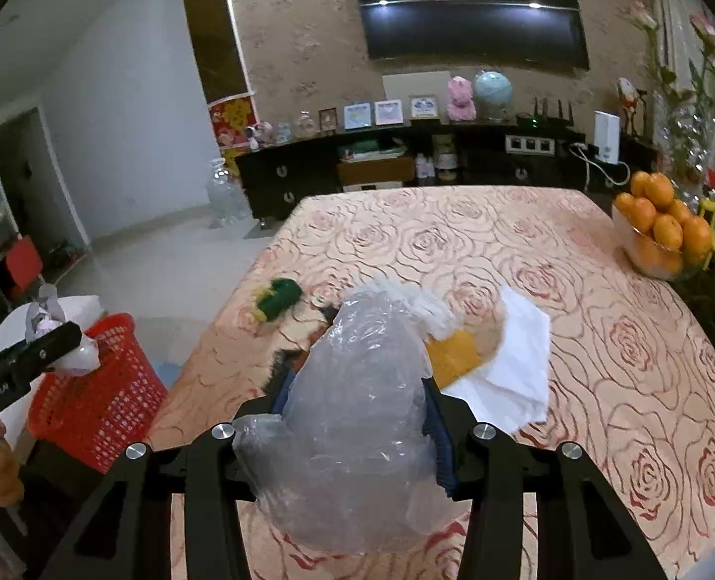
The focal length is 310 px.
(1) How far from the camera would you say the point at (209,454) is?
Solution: Roughly 64 mm
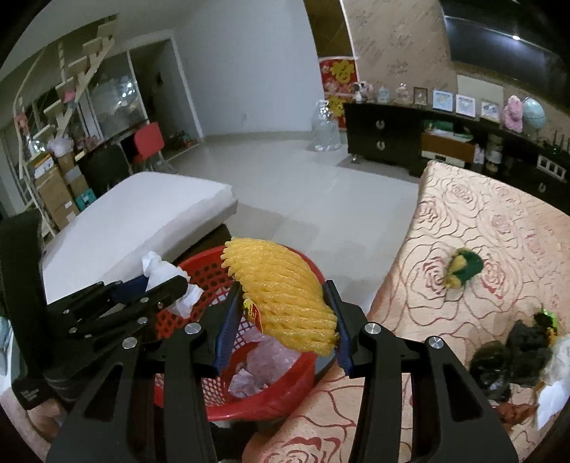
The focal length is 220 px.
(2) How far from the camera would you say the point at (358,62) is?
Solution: Roughly 1253 mm
